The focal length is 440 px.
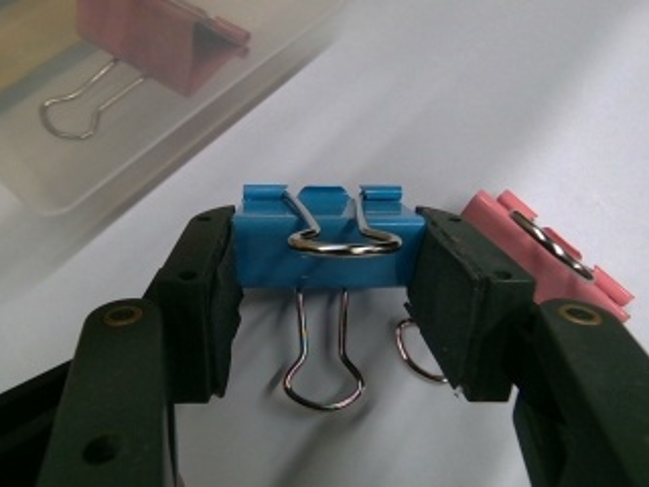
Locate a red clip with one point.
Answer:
(161,35)

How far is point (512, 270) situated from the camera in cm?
7.5

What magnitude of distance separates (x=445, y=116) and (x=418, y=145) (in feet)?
0.055

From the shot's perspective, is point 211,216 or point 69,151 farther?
point 69,151

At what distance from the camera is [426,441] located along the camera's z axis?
0.102 meters

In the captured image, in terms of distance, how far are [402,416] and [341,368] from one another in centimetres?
1.8

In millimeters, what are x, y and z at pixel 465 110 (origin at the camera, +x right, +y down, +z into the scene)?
(48, -46, 155)

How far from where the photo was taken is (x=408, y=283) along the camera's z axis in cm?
9.9

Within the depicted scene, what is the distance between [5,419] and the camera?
0.192 ft

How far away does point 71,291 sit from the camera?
113mm

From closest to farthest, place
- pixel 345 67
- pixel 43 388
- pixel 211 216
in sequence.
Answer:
pixel 43 388 < pixel 211 216 < pixel 345 67

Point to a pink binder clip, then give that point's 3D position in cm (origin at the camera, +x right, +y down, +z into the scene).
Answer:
[546, 252], at (5.1, 0.2, 10.4)

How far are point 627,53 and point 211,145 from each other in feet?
0.531

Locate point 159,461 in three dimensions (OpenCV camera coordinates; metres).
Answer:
(-0.017, 0.023, 0.045)

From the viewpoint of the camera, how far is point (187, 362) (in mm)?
73

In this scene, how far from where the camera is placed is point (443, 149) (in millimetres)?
146

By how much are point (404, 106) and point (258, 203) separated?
0.079 meters

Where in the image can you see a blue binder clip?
[327,238]

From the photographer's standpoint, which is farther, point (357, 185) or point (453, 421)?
point (357, 185)

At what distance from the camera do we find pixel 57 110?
5.60 inches
